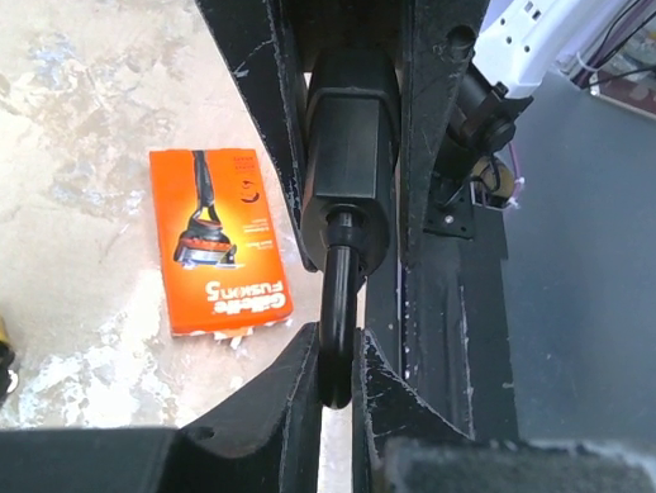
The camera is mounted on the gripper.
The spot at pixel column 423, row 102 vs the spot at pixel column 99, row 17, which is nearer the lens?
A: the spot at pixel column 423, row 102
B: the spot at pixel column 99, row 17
A
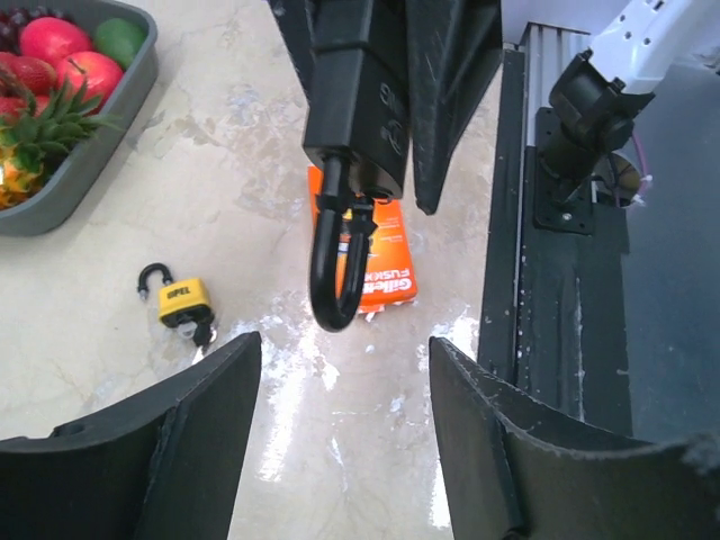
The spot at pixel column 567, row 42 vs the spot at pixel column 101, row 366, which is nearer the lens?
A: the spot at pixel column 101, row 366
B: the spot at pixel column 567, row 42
A
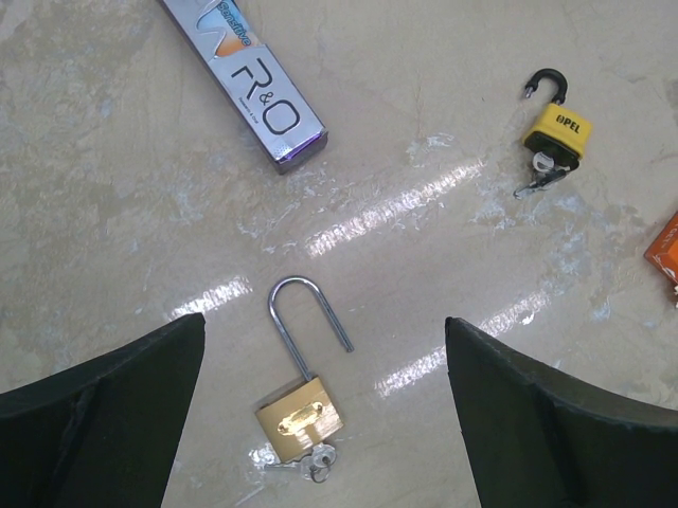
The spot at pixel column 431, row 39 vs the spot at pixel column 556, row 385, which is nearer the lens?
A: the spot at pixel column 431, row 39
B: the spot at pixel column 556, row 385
B
